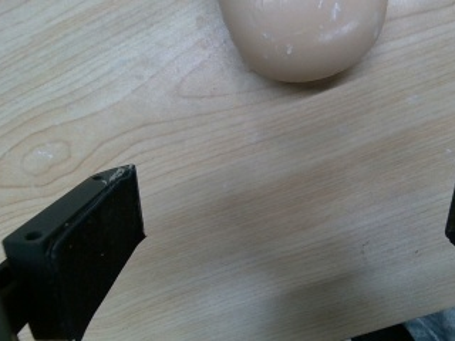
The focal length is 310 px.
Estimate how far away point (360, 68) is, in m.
0.120
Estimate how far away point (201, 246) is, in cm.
13.9
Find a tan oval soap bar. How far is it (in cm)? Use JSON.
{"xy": [302, 39], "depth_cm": 9.7}
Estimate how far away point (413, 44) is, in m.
0.117
